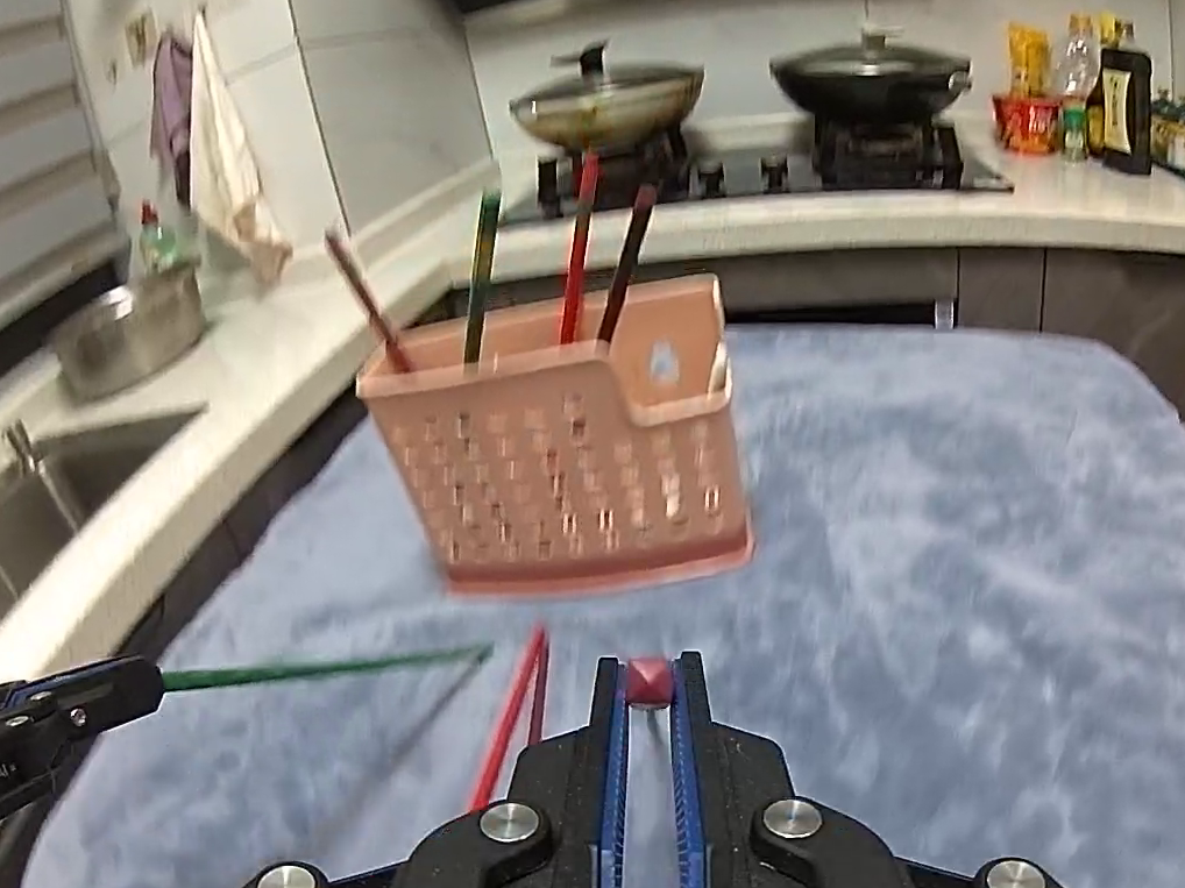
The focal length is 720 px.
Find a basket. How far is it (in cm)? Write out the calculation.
Location: (586, 463)
Opposite edges: (400, 469), (730, 420)
Apparent size = √((730 - 400)² + (469 - 420)²) = 334 px
Actual size ≈ 17.6 cm
Depth = focal length · actual size / apparent size = 720 · 17.6 / 334 = 37.9 cm
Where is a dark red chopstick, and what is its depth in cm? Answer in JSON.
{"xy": [333, 243], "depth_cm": 36.6}
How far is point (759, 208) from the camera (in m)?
0.87
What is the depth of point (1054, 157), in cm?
102.0
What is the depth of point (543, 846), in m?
0.07
